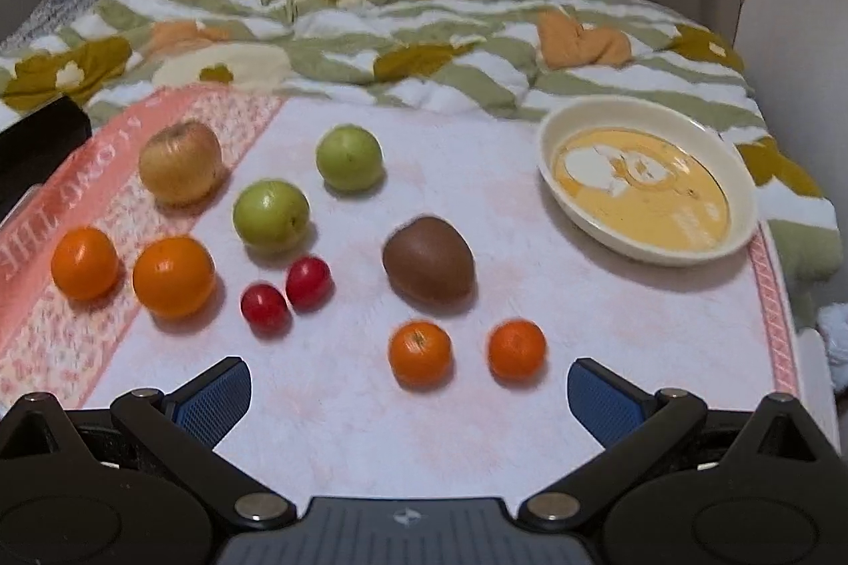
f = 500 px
Of the brown kiwi at pixel column 430, row 265 and the small red fruit at pixel column 307, row 277, the more compact one in real life is the small red fruit.
If the robot picked up the small red fruit at pixel column 307, row 277, it would carry it to the cream oval dish at pixel column 640, row 175 by moving it to the right in the frame.
Horizontally in the image, the brown kiwi at pixel column 430, row 265 is, relative to the cream oval dish at pixel column 640, row 175, to the left.
the on-screen vertical direction for getting the cream oval dish at pixel column 640, row 175 to the small red fruit at pixel column 307, row 277 is down
Sliding the brown kiwi at pixel column 430, row 265 over to the cream oval dish at pixel column 640, row 175 would move it in the image in this vertical direction: up.
